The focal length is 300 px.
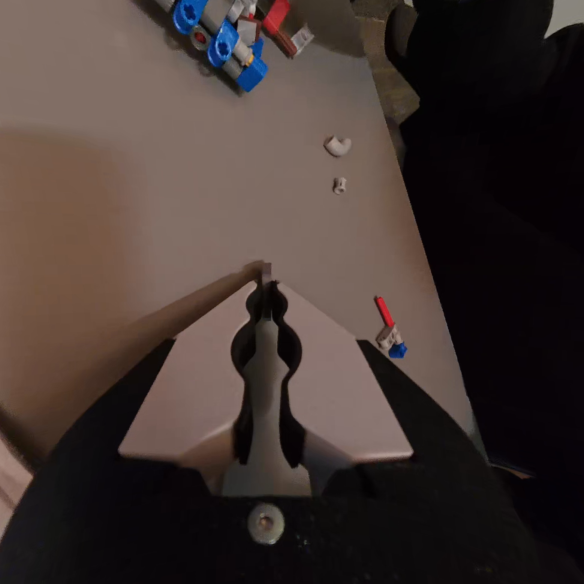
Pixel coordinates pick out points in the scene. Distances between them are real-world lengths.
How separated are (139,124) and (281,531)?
145 millimetres

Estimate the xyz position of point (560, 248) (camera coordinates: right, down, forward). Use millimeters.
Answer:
(205, -32, 254)

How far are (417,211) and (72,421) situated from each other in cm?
30.7

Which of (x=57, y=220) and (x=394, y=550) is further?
(x=57, y=220)

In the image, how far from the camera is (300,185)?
7.23 inches

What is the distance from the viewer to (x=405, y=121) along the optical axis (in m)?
0.327

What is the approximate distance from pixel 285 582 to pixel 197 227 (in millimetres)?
125

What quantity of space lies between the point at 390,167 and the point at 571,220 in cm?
14.1

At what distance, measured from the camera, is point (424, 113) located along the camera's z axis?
0.317 metres

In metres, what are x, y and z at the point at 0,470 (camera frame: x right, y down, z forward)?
(-0.081, 0.049, 0.073)

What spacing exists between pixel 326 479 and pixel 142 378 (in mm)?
54

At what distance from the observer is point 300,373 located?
0.274 ft

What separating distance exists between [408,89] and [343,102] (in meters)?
0.156

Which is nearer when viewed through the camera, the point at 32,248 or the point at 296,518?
the point at 296,518

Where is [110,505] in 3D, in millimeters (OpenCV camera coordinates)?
(-34, 39, 50)

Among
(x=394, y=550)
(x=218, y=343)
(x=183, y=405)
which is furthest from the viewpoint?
(x=218, y=343)

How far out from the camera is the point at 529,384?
27.0 centimetres

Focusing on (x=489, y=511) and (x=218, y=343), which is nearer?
(x=489, y=511)

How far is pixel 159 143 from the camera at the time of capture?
5.06 inches

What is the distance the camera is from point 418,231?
0.911 feet

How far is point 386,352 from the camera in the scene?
225 millimetres

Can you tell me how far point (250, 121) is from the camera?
0.164m

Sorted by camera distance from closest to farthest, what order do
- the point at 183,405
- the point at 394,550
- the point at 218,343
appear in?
the point at 394,550, the point at 183,405, the point at 218,343
